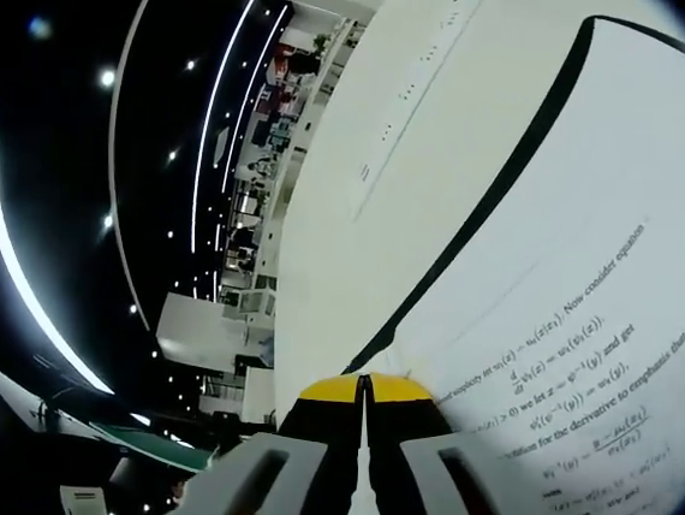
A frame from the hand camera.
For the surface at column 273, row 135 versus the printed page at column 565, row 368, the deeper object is the surface at column 273, row 135.
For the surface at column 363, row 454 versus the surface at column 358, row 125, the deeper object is the surface at column 358, row 125.
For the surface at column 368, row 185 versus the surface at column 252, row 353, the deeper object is the surface at column 252, row 353.
